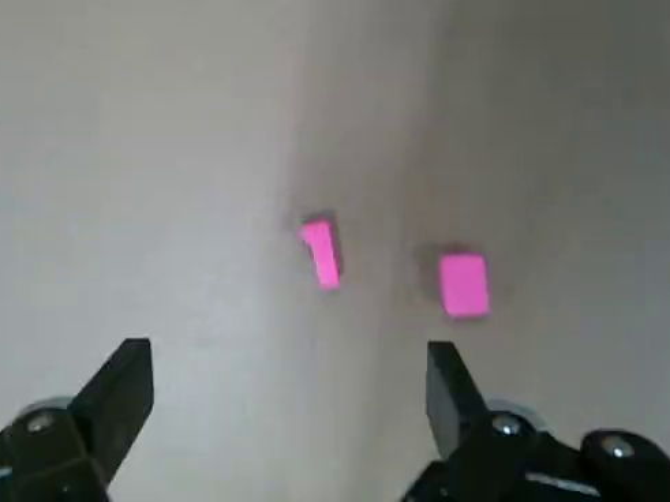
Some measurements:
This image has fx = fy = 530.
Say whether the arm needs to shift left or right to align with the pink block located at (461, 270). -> Right
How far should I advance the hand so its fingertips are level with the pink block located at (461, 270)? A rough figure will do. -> 13 cm
